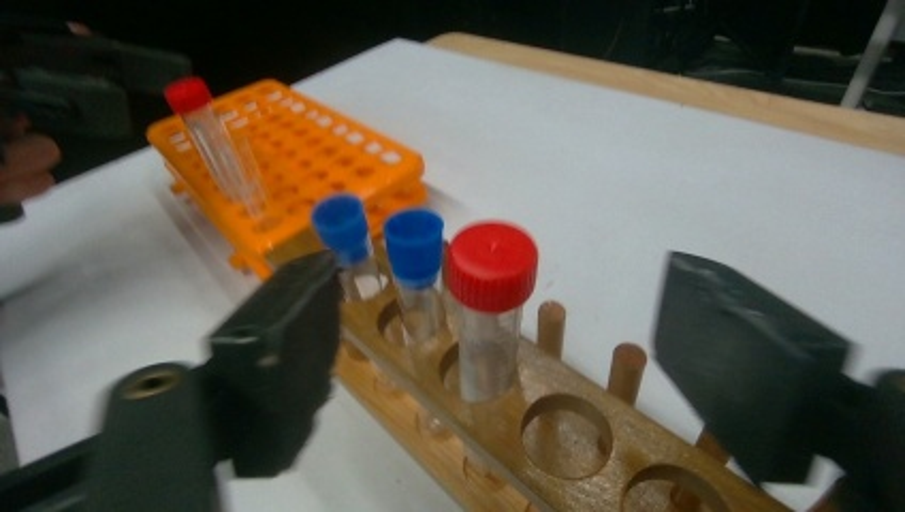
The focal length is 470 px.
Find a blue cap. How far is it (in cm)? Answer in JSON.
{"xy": [413, 229], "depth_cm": 12.6}
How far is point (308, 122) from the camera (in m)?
0.374
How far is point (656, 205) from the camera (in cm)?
30.9
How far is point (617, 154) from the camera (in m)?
0.360
